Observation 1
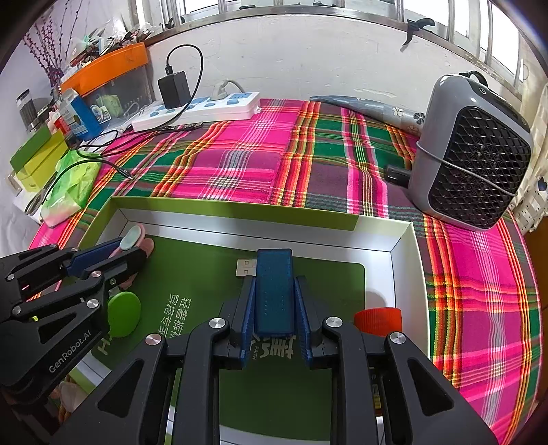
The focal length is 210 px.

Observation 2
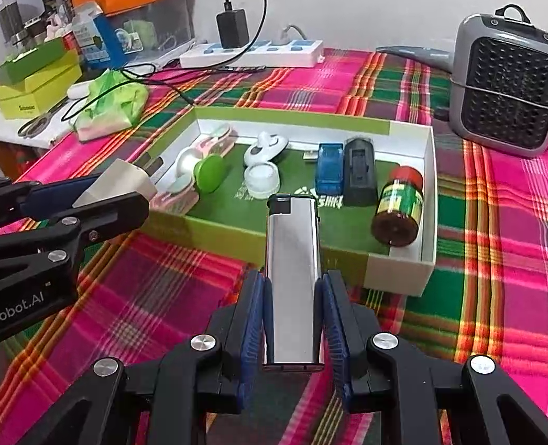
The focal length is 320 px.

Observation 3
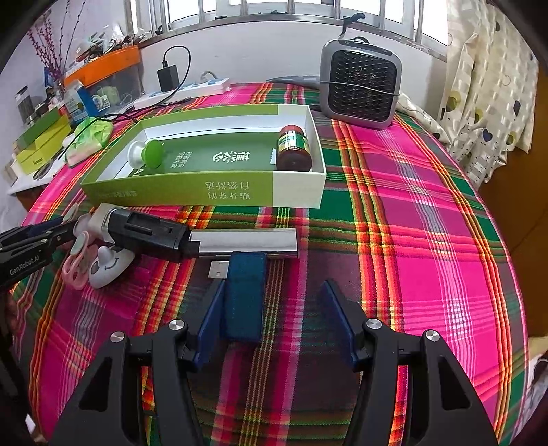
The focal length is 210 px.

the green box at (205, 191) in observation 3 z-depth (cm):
15.6
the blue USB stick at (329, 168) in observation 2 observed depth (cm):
24.9
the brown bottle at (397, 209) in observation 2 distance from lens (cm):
18.9
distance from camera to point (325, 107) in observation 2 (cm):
34.7
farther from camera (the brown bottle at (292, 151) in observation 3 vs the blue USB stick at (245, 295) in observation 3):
brown bottle
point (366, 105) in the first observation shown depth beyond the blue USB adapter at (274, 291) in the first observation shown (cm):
16.2
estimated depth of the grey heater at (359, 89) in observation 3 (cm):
22.2
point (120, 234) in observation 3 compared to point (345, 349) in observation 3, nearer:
point (345, 349) in observation 3
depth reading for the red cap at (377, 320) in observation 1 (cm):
8.7
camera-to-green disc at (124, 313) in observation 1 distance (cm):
9.9
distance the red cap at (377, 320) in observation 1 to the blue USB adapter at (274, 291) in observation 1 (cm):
5.7
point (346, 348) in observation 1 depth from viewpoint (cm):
6.1
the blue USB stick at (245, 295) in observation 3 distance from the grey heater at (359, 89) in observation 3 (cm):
28.7
